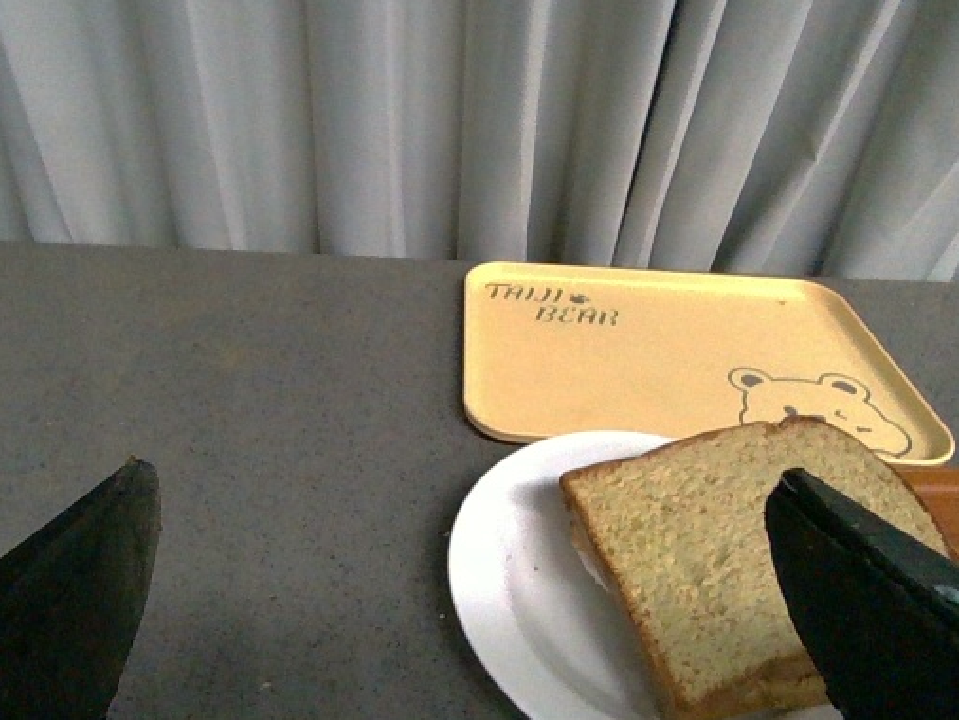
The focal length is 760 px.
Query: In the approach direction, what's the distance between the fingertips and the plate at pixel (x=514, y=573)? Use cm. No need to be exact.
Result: About 18cm along the axis.
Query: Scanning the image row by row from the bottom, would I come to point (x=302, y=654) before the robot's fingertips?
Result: Yes.
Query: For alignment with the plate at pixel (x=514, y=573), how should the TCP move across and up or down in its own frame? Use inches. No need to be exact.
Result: Move the gripper 2in right and 9in down.
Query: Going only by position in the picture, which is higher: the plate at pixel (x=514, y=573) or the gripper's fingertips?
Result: In the picture, the gripper's fingertips appear higher than the plate at pixel (x=514, y=573).
